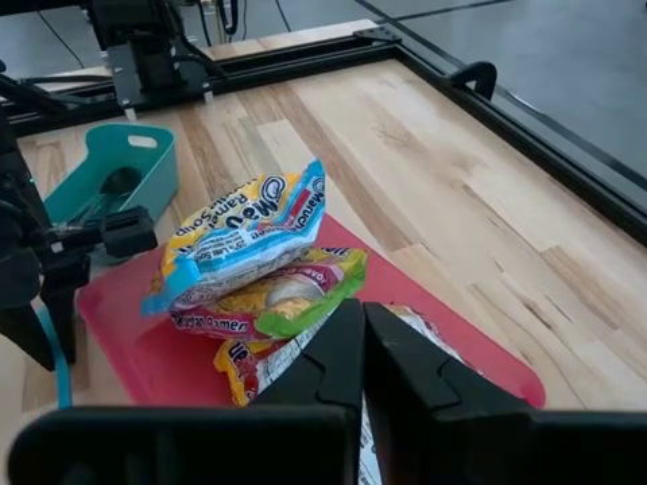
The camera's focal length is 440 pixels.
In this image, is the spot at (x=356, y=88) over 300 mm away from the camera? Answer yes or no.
yes
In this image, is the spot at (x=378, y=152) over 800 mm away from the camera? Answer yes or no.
no
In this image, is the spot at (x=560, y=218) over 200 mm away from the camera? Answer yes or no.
yes
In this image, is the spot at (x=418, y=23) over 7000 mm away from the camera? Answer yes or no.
no
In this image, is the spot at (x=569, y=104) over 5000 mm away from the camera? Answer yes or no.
no
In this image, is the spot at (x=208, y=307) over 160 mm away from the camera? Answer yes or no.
yes
